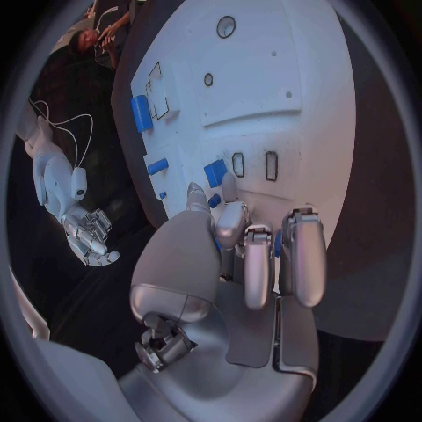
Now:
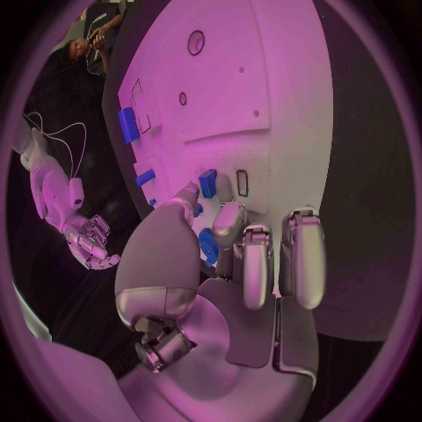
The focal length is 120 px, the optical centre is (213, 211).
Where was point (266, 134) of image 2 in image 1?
[297, 115]
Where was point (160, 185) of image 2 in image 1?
[173, 175]
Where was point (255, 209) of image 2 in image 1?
[283, 195]
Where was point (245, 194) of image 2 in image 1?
[274, 178]
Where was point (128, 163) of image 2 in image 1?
[137, 156]
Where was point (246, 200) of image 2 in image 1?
[274, 184]
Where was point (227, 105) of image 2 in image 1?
[258, 85]
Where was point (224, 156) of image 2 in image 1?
[253, 138]
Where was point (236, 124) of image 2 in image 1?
[267, 104]
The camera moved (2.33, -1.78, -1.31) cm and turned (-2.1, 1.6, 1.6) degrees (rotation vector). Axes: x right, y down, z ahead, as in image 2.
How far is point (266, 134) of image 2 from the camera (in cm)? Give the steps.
Same point in image 1: (297, 115)
Lens distortion: too large to triangulate
Estimated depth ≈ 9.0 cm
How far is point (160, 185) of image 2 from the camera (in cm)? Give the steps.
Same point in image 1: (173, 175)
Lens distortion: too large to triangulate
Estimated depth ≈ 23.8 cm
